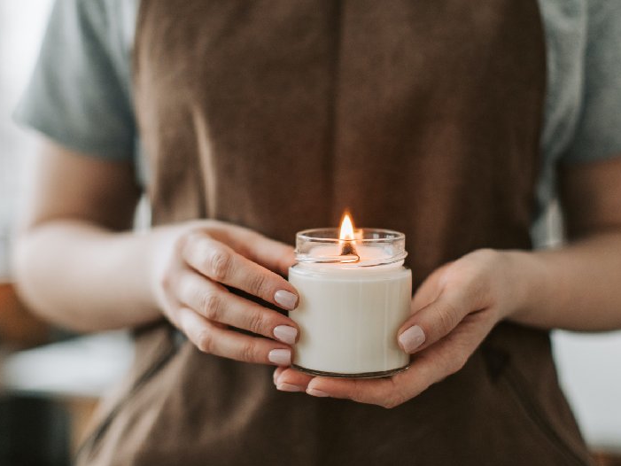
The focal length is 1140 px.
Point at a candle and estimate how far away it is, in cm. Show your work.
Position in the image: (350, 301)
Edge pixels: (350, 218), (350, 376)
Span in pixels = 376 - 218 = 158 px
Actual span ~ 9.3 cm
Distance from the camera = focal length * actual span / span in pixels = 1140 * 9.3 / 158 = 67.1 cm
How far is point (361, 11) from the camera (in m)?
0.752
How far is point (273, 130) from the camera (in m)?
0.762
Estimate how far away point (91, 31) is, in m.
0.828
